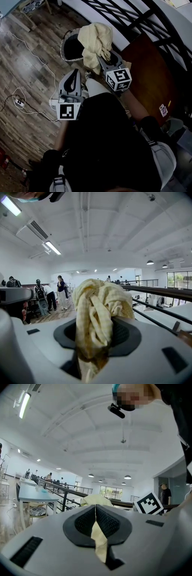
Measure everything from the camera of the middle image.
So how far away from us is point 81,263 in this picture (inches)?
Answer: The camera is 140.7 inches from point 81,263.
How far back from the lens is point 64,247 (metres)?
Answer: Roughly 2.536 metres.
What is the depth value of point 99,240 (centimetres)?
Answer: 252.1 centimetres from the camera.
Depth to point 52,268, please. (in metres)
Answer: About 3.426 metres.
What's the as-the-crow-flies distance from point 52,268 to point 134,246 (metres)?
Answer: Just about 5.906 metres.
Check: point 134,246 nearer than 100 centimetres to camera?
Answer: Nope.
